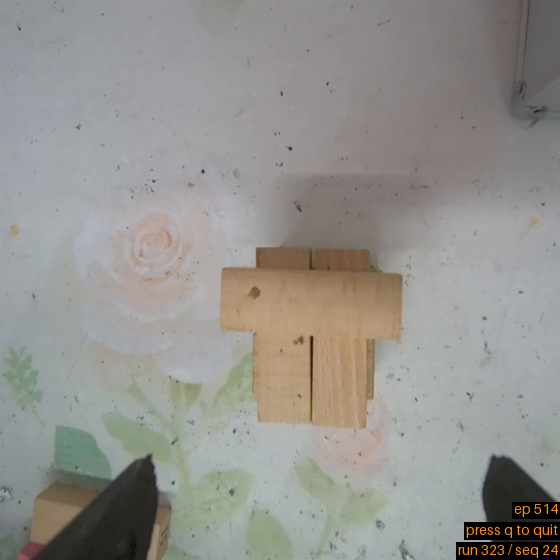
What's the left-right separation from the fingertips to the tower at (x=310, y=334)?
Left 0.1 inches

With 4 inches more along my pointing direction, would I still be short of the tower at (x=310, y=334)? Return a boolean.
False

